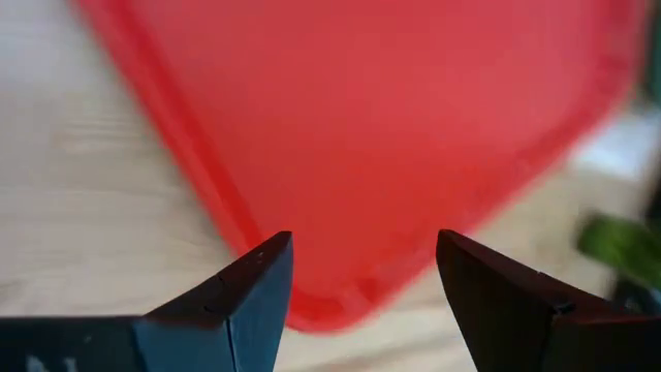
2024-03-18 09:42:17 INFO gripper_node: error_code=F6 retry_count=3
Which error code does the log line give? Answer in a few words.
Error code F6
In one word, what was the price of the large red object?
Unknown
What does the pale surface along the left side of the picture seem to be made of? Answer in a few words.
Light-coloured wood
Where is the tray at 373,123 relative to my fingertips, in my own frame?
0.018 metres right; 0.018 metres up; 0.144 metres forward
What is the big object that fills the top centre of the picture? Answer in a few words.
A red tray
